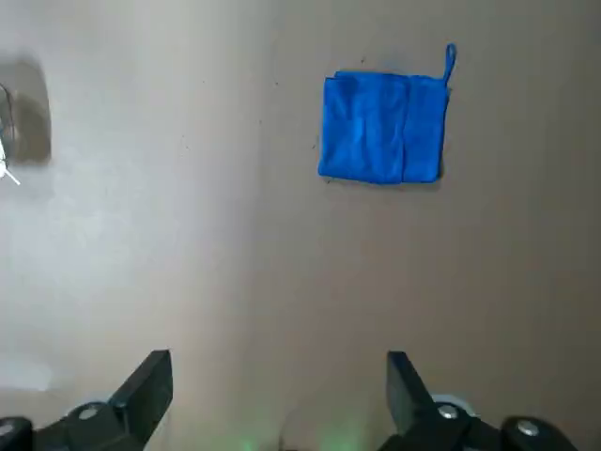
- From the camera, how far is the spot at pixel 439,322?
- 23.0 inches
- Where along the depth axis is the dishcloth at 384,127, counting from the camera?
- 19.9 inches
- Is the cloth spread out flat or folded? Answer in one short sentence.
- The cloth is folded.
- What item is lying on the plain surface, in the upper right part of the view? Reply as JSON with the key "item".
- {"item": "blue cloth"}
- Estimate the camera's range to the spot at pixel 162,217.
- 22.0 inches
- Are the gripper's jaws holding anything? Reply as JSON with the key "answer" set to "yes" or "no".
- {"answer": "no"}
